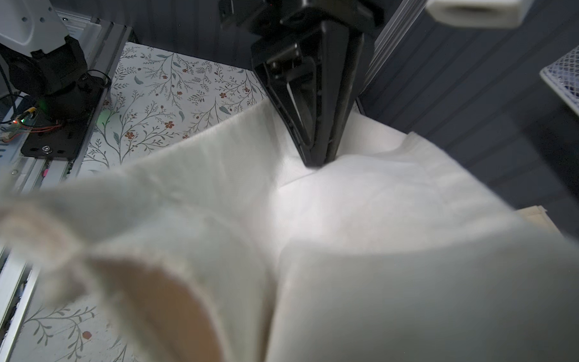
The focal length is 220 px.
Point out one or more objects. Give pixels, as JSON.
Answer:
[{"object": "white cloth", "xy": [350, 224]}]

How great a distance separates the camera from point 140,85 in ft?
1.589

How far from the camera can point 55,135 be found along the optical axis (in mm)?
362

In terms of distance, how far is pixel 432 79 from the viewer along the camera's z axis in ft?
1.889

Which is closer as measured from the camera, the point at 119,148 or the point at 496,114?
the point at 119,148

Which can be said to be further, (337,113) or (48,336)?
(48,336)

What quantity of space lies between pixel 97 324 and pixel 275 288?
0.347 metres

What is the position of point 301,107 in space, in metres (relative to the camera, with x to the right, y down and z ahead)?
(0.007, -0.046, 0.143)

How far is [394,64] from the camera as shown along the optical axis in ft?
2.260

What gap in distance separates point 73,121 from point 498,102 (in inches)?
32.42

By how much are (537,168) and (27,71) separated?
2.671ft

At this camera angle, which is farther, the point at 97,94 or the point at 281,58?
the point at 97,94

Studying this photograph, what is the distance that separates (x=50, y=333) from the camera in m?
0.263

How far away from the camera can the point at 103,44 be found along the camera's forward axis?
0.500m

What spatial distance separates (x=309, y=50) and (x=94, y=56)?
0.615m

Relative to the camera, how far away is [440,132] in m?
0.550

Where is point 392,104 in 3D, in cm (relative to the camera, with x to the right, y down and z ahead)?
(32.3, -22.5, 69.2)

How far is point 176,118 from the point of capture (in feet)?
1.570
